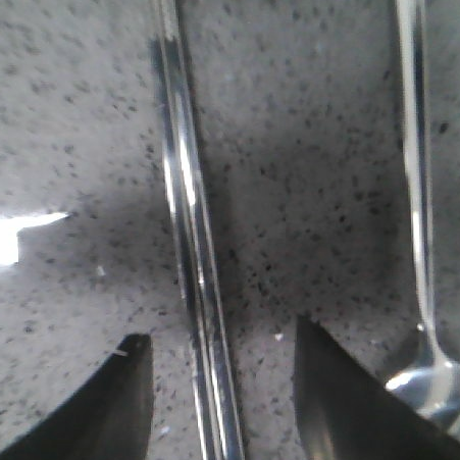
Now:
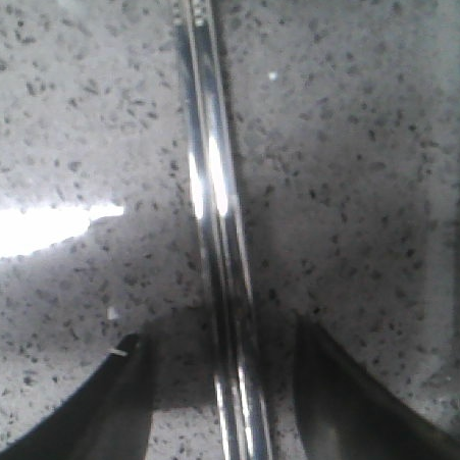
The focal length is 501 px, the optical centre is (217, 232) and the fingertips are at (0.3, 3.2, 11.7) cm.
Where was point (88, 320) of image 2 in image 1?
[79, 277]
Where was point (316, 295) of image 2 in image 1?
[268, 254]
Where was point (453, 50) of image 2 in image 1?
[369, 57]
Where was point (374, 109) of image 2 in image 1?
[309, 103]
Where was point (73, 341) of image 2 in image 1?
[67, 295]
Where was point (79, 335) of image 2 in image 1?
[72, 289]
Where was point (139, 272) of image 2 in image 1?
[121, 237]
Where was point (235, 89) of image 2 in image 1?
[198, 87]
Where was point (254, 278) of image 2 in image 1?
[216, 242]
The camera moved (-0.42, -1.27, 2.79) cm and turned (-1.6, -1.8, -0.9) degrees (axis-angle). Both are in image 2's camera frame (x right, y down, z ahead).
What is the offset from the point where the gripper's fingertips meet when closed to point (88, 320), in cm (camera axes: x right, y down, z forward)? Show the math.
Match in image 1: (79, 277)
Lens distortion: small
With the camera's turn undone = (79, 277) rotated by (1.6, 1.8, 0.9) degrees = (95, 261)
Disparity in y = 261 - 320 = -59 px
Pixels from centre = 261 - 232 = 29 px
Depth = (focal length × move down - pixels from centre × move ahead) / disparity = (501 × (-1.27) - 29 × 2.79) / (-59) = (-636.27 - 80.91) / (-59) = -717.18 / (-59) = 12.2 cm
Right of the camera = (x - centre x) × depth / focal length = (88 - 217) × 12.2 / 501 = -3.1 cm
Down from the camera = (y - centre y) × depth / focal length = (320 - 232) × 12.2 / 501 = 2.1 cm
Offset = (right, down, depth) - fingertips = (-3.1, 2.1, 12.2) - (0.3, 3.2, 11.7) = (-3.4, -1.1, 0.5) cm
Would closing now pinch that exact spot? maybe
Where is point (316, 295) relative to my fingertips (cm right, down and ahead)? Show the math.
Match in image 1: (268, 254)
Lens distortion: small
With the camera's turn undone = (268, 254) rotated by (1.6, 1.8, 0.9) degrees = (284, 241)
Disparity in y = 241 - 295 = -54 px
Pixels from centre = 241 - 232 = 9 px
Depth = (focal length × move down - pixels from centre × move ahead) / disparity = (501 × (-1.27) - 9 × 2.79) / (-54) = (-636.27 - 25.11) / (-54) = -661.38 / (-54) = 12.2 cm
Right of the camera = (x - centre x) × depth / focal length = (316 - 217) × 12.2 / 501 = 2.4 cm
Down from the camera = (y - centre y) × depth / focal length = (295 - 232) × 12.2 / 501 = 1.5 cm
Offset = (right, down, depth) - fingertips = (2.4, 1.5, 12.2) - (0.3, 3.2, 11.7) = (2.1, -1.7, 0.5) cm
Would closing now pinch that exact spot? maybe
